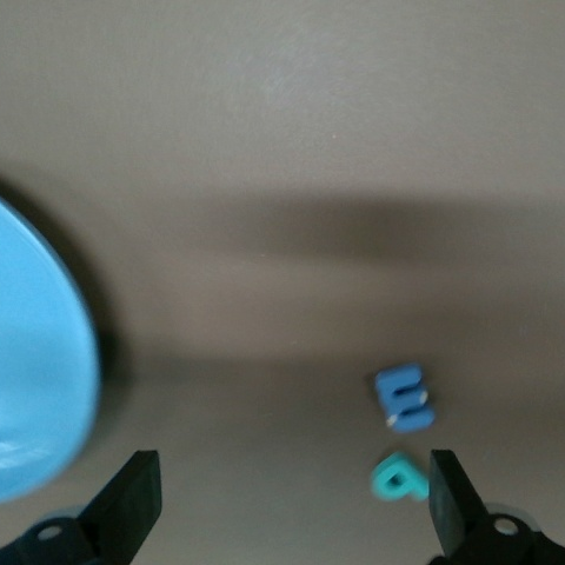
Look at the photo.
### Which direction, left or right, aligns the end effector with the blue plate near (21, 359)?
left

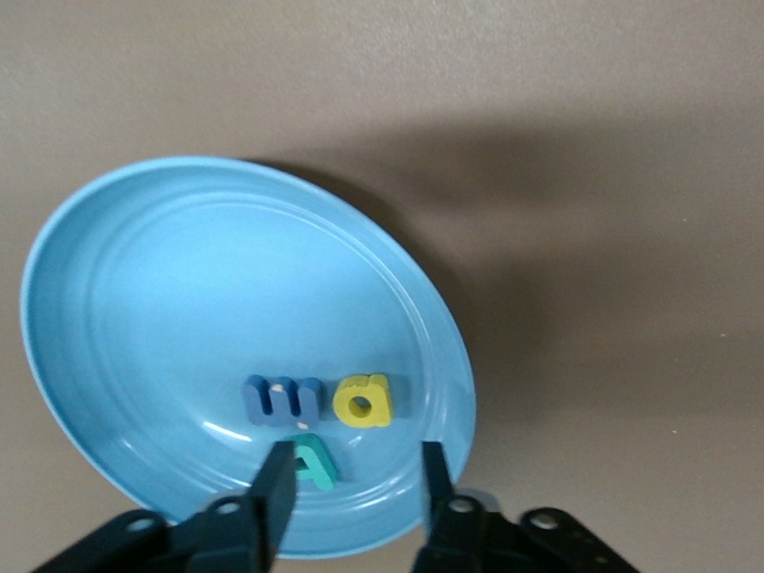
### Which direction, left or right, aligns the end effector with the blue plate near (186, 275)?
left

